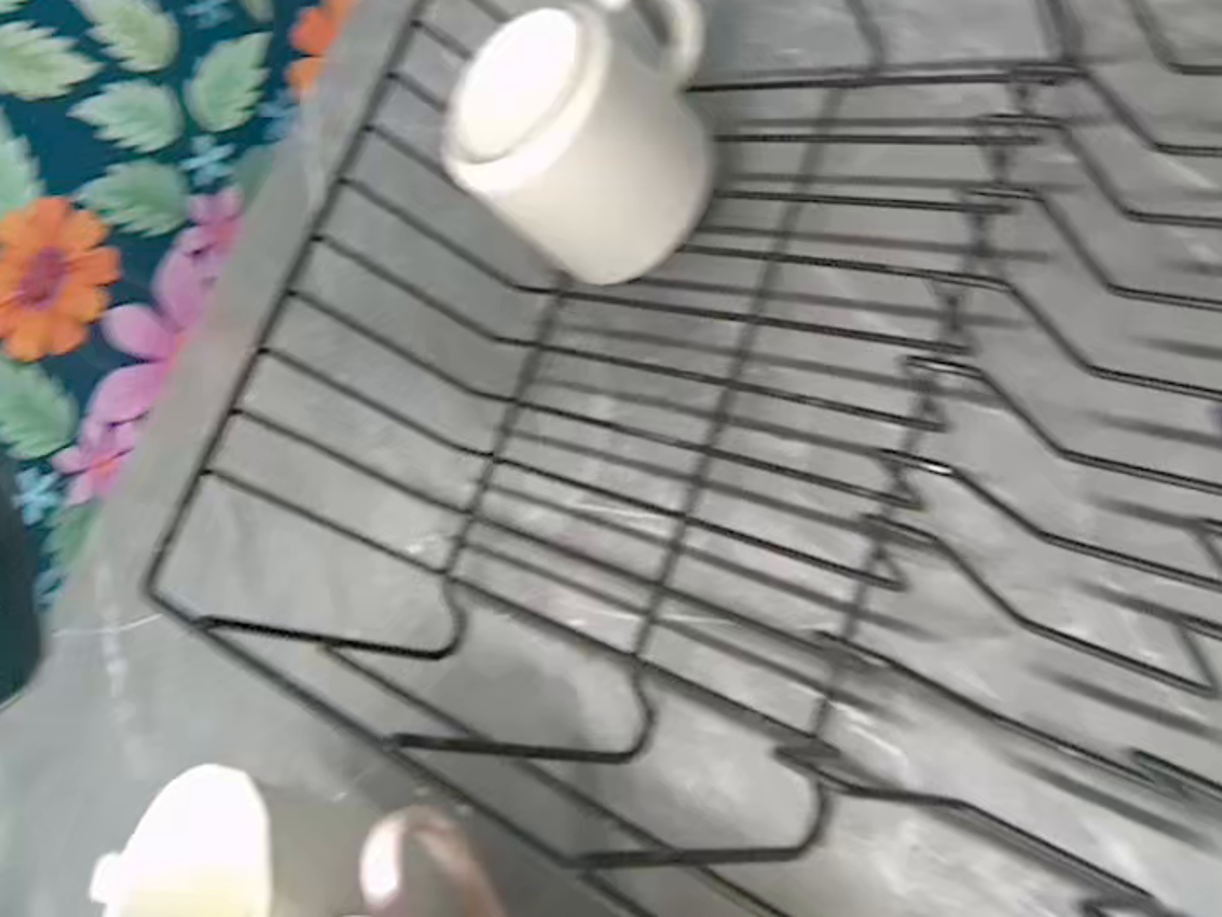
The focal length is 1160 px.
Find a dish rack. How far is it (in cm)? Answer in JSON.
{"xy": [1217, 476], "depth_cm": 33.8}
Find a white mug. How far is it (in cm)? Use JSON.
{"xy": [574, 131], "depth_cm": 43.2}
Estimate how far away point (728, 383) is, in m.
0.458
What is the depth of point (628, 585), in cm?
45.8
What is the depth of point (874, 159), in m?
0.468
